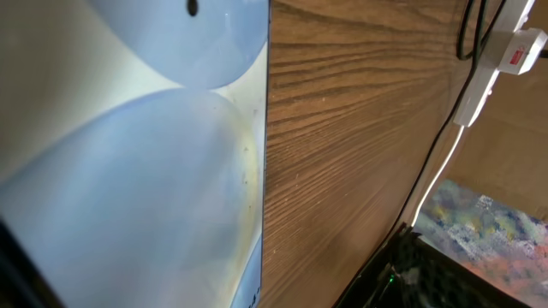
sideways move needed to align with the phone in metres? Reply in plain English.
Around 0.030 meters to the left.
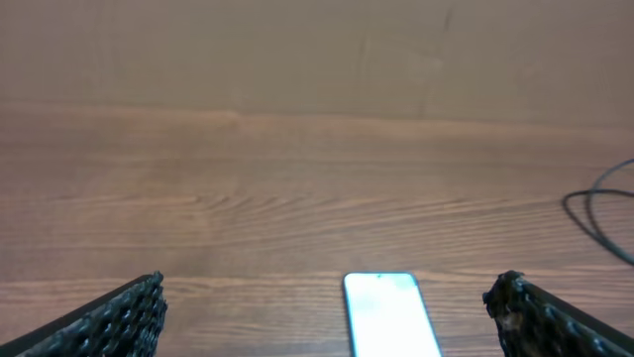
sideways move needed to align with the phone in metres? Reply in plain English.
Around 0.067 meters to the right.
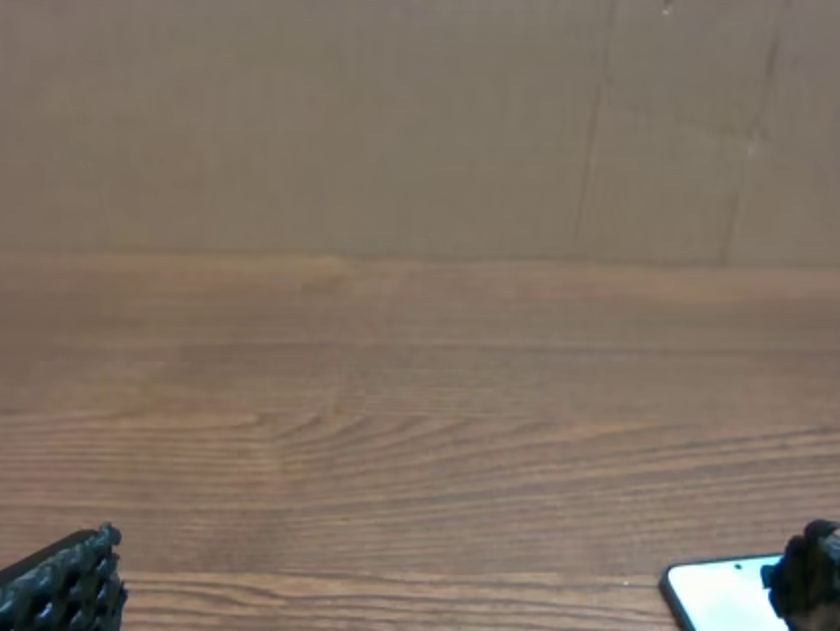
sideways move needed to align with the phone in metres? Reply in plain English.
Around 0.130 meters to the right.
